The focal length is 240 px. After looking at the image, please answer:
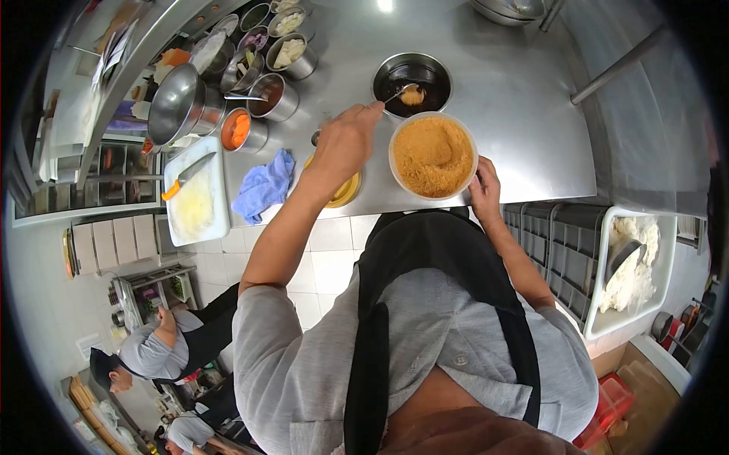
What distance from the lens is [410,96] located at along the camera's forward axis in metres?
0.40

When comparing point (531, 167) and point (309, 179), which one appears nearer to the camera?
point (309, 179)

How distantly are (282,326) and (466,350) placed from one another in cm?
21.2

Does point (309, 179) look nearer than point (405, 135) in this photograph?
Yes

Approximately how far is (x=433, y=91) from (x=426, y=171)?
18.6cm

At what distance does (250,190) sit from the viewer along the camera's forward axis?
573 mm

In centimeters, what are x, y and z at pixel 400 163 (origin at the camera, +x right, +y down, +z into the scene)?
(6.1, -10.2, 40.6)

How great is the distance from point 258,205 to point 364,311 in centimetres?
44.9

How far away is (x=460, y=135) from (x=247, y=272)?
404mm

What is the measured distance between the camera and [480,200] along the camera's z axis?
394 mm

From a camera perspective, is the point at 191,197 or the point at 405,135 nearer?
the point at 405,135

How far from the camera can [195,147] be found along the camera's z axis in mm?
626

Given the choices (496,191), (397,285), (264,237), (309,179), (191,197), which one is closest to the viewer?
(397,285)

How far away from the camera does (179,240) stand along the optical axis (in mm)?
707

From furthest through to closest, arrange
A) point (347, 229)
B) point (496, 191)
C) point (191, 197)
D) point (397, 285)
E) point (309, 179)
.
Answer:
1. point (347, 229)
2. point (191, 197)
3. point (496, 191)
4. point (309, 179)
5. point (397, 285)

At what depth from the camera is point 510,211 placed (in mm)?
1094

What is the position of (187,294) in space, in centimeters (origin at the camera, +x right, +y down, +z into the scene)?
(-167.3, 68.2, 166.2)

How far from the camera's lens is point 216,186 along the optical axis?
0.60 m

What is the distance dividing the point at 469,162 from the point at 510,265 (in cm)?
20.7

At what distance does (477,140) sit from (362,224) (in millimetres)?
1005

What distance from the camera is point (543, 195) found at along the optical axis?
0.43 metres

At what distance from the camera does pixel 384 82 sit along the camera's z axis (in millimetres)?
415

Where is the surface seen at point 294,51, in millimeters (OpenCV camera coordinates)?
(-177, -420, 447)
